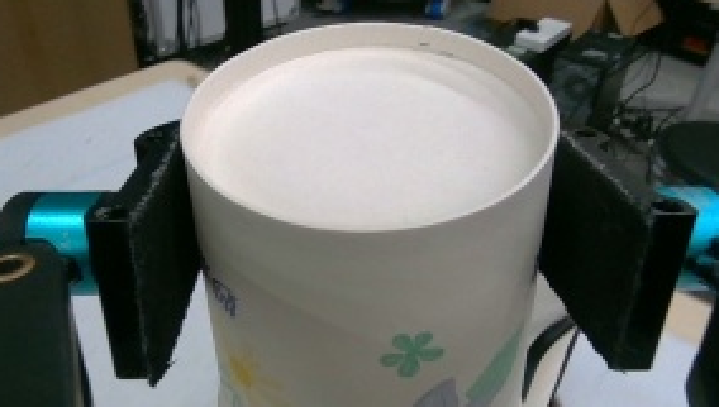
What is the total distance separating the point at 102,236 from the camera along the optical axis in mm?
71

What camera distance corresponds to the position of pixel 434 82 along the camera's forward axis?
9.8 centimetres

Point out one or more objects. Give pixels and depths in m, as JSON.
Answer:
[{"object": "paper cup", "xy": [368, 264], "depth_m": 0.071}]

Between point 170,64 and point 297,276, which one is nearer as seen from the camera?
point 297,276

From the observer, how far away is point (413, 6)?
114.62 inches

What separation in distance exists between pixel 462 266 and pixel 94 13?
6.670 feet

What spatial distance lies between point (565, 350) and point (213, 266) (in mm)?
230

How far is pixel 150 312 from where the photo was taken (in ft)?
0.257

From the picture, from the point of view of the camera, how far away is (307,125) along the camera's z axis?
0.089 meters

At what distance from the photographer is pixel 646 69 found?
241.3 centimetres

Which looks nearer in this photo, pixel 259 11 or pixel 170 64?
pixel 170 64

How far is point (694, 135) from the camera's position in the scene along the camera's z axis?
107.6 cm

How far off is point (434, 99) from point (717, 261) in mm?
47

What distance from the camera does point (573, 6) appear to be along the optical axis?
7.819 ft

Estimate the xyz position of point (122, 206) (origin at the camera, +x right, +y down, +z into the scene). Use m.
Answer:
(-0.032, 0.000, 0.073)

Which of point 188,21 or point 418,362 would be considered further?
point 188,21

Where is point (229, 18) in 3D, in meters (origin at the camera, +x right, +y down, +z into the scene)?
(-0.353, -0.500, 1.450)

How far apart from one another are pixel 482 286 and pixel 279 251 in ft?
0.096
